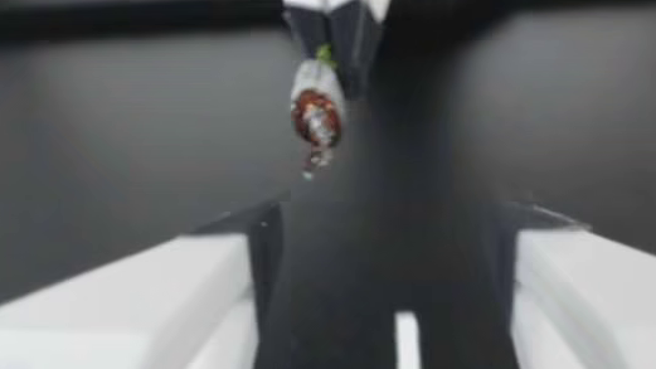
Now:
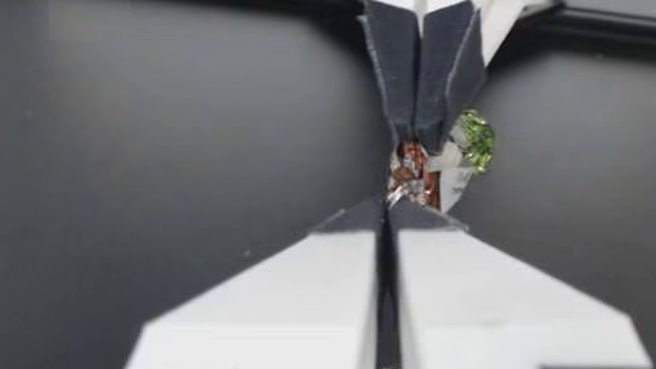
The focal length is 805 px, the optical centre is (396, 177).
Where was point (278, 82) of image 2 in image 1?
[269, 89]
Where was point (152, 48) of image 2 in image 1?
[150, 80]
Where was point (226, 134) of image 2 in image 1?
[228, 143]
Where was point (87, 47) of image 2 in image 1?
[92, 91]
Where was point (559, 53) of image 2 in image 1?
[523, 13]
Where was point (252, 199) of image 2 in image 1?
[261, 195]
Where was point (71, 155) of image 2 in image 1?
[94, 187]
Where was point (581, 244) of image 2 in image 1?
[564, 179]
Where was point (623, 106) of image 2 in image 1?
[589, 49]
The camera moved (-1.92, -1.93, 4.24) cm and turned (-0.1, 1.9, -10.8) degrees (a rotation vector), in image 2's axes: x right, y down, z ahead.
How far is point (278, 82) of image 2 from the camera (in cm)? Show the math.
In image 1: (269, 89)
Lens distortion: small
Without the rotation = (269, 89) rotated by (0.1, -1.9, 10.8) degrees = (261, 62)
Disparity in y = 62 - 82 = -20 px
Pixels from centre = 62 - 177 = -115 px
Depth = (focal length · move down - pixels from centre · move ahead) / disparity = (805 · (-1.93) - (-115) · 4.24) / (-20) = (-1553.65 - (-487.6)) / (-20) = -1066.05 / (-20) = 53.3 cm
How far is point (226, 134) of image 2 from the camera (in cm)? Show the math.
In image 1: (228, 143)
Lens distortion: small
Without the rotation = (228, 143) rotated by (0.1, -1.9, 10.8) degrees = (210, 108)
Disparity in y = 108 - 134 = -26 px
Pixels from centre = 108 - 177 = -69 px
Depth = (focal length · move down - pixels from centre · move ahead) / disparity = (805 · (-1.93) - (-69) · 4.24) / (-26) = (-1553.65 - (-292.56)) / (-26) = -1261.09 / (-26) = 48.5 cm
